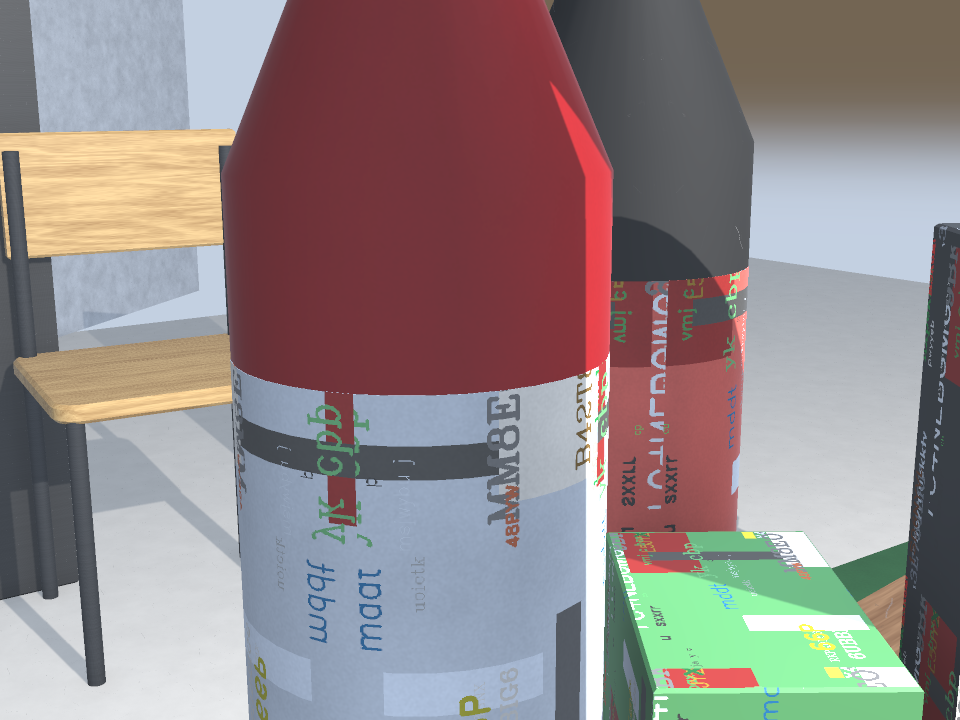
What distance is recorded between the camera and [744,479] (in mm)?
2837

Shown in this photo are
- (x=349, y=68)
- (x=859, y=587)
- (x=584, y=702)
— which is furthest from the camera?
(x=859, y=587)

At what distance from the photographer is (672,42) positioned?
12.50 inches

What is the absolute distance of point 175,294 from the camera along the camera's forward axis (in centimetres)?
537.4

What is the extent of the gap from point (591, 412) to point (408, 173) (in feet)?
0.20

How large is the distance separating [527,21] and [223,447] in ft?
9.83

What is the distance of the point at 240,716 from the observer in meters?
1.77

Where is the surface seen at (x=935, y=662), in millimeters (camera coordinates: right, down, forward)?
(106, 70, 273)

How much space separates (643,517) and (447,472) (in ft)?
0.46

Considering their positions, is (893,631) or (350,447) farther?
(893,631)

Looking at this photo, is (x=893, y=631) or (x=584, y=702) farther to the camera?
(x=893, y=631)

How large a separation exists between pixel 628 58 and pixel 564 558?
0.15 m

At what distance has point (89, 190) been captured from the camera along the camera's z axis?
2.09m

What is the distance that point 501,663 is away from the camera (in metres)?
0.22

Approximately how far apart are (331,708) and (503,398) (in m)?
0.07

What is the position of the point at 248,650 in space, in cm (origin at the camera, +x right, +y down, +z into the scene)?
(-4.7, 5.9, 23.8)

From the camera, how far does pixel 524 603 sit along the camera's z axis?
0.22 m

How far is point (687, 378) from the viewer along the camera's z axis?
1.074 feet

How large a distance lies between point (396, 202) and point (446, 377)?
31 mm

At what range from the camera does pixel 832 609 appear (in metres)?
0.28

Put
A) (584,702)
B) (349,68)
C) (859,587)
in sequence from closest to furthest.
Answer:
(349,68)
(584,702)
(859,587)

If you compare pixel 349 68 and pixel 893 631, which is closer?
pixel 349 68

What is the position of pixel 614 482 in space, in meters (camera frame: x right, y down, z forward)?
(0.038, 0.035, 0.331)
